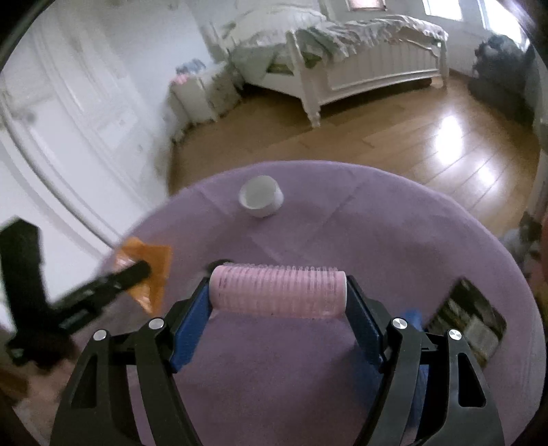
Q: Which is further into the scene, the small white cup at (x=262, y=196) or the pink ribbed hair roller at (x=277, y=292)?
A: For the small white cup at (x=262, y=196) versus the pink ribbed hair roller at (x=277, y=292), the deeper object is the small white cup.
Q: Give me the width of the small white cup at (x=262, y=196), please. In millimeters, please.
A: To grasp the small white cup at (x=262, y=196), the gripper must open about 38 millimeters.
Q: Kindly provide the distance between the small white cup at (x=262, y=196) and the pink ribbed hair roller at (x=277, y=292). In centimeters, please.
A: Straight-line distance, the small white cup at (x=262, y=196) to the pink ribbed hair roller at (x=277, y=292): 10.5 centimeters.
